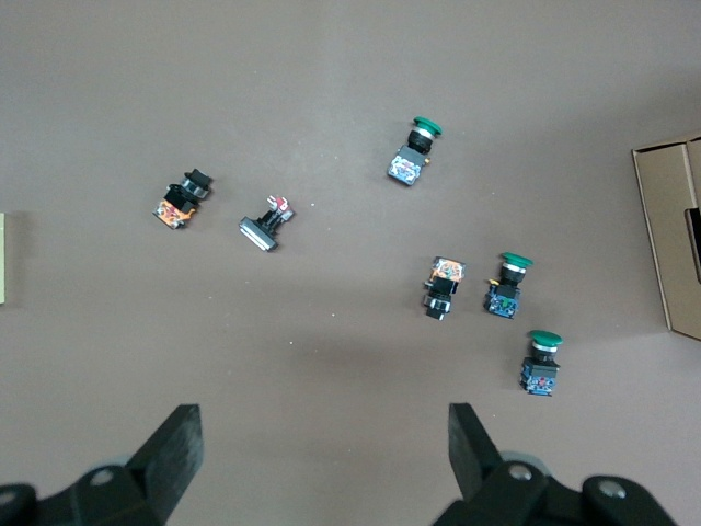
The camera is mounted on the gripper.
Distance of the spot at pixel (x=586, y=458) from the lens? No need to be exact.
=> about 58 centimetres
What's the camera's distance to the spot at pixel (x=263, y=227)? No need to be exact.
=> about 52 centimetres
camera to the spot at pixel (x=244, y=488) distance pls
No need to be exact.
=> about 59 centimetres
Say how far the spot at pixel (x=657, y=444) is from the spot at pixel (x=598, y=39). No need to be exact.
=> about 54 centimetres
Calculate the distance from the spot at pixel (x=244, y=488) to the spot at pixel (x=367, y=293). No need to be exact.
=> about 32 centimetres
